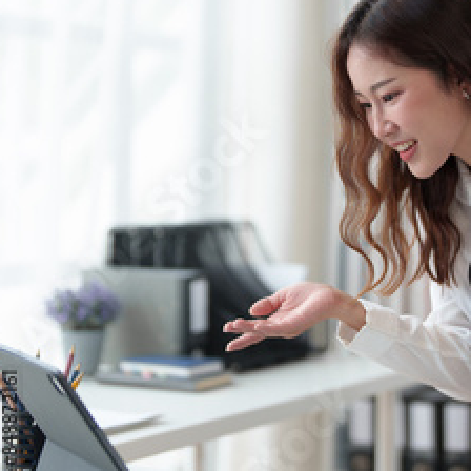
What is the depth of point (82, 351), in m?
2.50
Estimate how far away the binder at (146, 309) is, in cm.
263.9
